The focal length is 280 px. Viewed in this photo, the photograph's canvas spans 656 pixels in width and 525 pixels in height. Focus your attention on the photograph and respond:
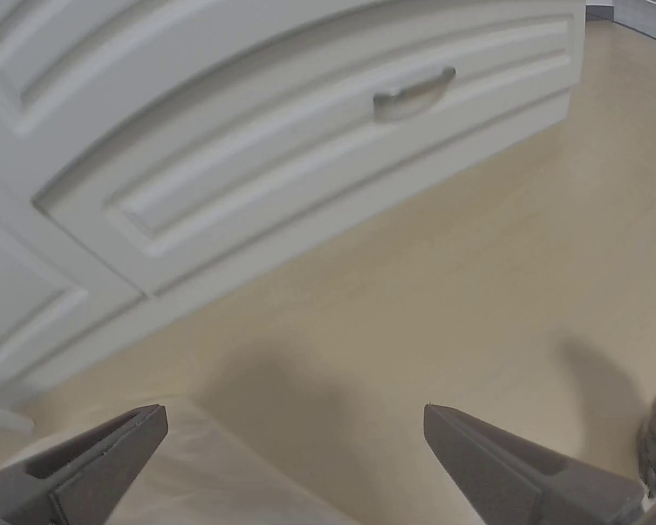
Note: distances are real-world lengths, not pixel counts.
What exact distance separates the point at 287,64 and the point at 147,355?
42.1 cm

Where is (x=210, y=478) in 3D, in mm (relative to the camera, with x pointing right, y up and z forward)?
(-121, -236, 237)

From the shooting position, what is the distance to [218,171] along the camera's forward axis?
25.5 cm

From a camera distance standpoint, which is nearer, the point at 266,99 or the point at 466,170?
the point at 266,99

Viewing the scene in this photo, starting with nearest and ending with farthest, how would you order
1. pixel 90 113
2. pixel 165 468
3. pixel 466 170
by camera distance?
pixel 90 113 → pixel 165 468 → pixel 466 170

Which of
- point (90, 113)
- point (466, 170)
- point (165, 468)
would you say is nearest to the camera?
point (90, 113)

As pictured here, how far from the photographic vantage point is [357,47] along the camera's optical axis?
22.5 cm

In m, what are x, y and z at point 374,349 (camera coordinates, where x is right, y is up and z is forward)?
(0.051, -0.093, 0.292)

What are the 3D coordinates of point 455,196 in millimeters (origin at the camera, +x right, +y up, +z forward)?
(186, 95, 391)

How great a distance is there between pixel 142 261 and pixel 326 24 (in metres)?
0.31

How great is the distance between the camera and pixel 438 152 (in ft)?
1.20

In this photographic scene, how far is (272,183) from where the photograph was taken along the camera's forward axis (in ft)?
0.96

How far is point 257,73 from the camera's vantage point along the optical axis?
20.8 centimetres

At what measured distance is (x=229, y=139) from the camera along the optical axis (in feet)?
0.79

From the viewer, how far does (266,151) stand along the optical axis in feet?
0.86

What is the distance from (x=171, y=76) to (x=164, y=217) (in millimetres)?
142

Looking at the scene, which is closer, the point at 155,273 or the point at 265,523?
the point at 265,523

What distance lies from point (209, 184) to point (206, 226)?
52 millimetres

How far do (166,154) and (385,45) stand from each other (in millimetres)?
233

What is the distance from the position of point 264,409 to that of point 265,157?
0.27 m

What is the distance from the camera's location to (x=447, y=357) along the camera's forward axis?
0.27m

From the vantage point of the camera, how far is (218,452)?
0.26 meters
